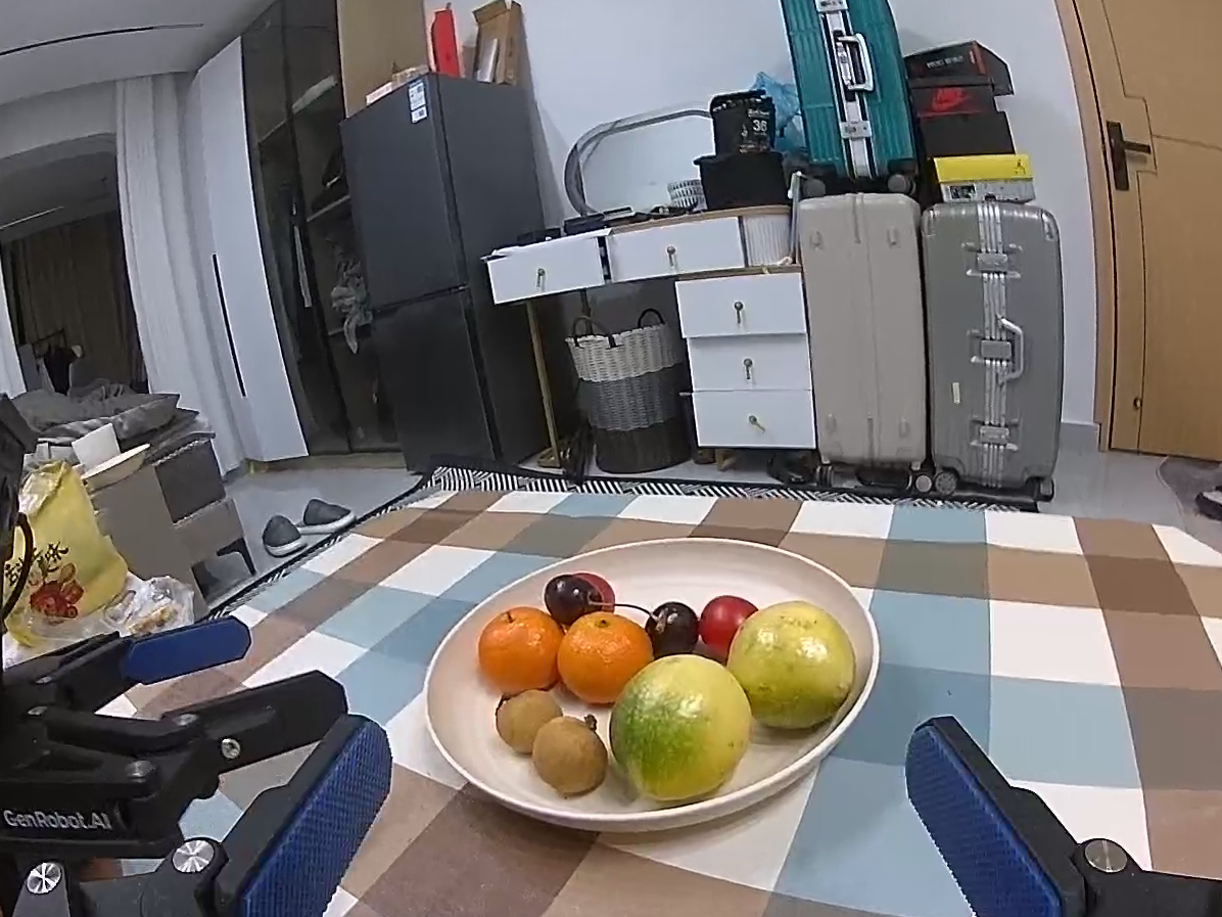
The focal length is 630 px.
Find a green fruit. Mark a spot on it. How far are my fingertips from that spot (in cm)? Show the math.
Where the fingertips would meet: pixel (654, 722), depth ≈ 12.9 cm
Green fruit: pixel (682, 728), depth ≈ 19.4 cm
Forward = object depth - fingertip depth = 19.4 - 12.9 = 6.5 cm
Right of the fingertips ≈ 0.9 cm
Down from the fingertips ≈ 2.0 cm
Total distance = √(forward² + right² + down²) = √(6.5² + 0.9² + 2.0²) = 6.9 cm
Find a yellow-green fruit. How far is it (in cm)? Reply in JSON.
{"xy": [791, 663], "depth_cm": 21.6}
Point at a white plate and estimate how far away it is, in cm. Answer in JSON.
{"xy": [457, 713], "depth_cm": 26.2}
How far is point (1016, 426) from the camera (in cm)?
136.3
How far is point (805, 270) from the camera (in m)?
1.459
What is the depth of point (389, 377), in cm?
229.2
